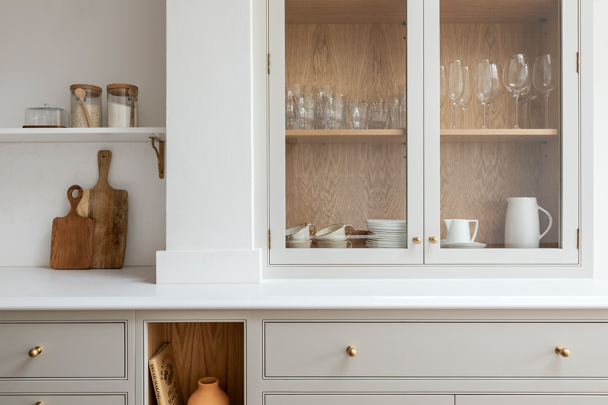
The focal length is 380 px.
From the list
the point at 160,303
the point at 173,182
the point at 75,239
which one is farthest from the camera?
the point at 75,239

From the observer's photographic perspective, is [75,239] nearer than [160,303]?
No

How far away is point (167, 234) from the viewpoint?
3.96 feet

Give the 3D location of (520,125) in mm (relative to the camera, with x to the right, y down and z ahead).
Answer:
(723, -256, 1262)

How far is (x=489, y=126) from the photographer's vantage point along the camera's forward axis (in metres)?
1.26

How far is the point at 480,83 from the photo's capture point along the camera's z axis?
1.28 m

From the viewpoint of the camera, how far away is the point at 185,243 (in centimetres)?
120

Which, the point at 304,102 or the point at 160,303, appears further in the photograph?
the point at 304,102

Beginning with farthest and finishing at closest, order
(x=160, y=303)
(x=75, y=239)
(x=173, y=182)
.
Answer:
1. (x=75, y=239)
2. (x=173, y=182)
3. (x=160, y=303)

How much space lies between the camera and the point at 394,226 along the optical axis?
1.25m

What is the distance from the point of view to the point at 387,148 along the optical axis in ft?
4.11

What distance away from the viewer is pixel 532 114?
1.26 metres

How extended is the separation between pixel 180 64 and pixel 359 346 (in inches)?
39.7

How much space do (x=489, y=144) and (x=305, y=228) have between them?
2.21 feet

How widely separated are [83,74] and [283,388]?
1.47 m

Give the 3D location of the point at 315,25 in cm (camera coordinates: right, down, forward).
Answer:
(4, -60, 128)

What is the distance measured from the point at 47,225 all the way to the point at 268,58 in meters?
1.18

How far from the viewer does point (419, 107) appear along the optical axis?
4.06 feet

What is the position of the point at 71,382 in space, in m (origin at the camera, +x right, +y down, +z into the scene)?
(-0.64, 0.49, 1.04)

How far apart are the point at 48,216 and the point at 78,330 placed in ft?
2.54

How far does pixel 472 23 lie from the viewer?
1269mm

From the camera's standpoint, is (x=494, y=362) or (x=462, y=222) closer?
(x=494, y=362)

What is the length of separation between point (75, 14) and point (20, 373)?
138 cm
